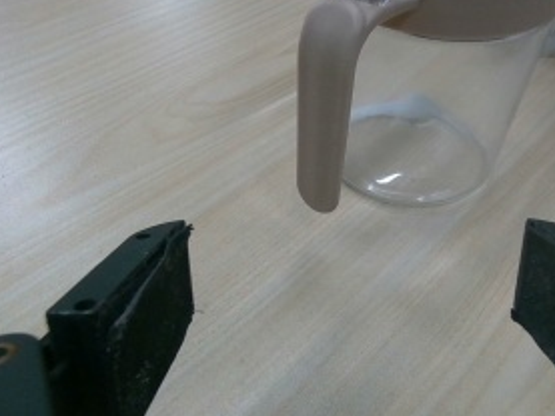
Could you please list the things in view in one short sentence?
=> A clear container with a beige-brown handle stands on a table, with dark gripper fingers at the edges of the view.
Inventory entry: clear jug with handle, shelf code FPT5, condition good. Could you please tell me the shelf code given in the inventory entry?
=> FPT5
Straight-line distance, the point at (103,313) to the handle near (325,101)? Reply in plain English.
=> That's roughly 8.1 centimetres.
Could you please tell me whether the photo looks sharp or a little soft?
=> A little soft and grainy
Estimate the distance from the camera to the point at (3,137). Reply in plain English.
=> Around 22.7 centimetres.
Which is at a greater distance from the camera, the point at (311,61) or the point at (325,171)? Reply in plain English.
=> The point at (325,171), by depth.
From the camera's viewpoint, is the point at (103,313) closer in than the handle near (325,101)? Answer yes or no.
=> Yes.
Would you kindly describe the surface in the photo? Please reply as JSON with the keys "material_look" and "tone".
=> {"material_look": "wood grain", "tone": "light"}
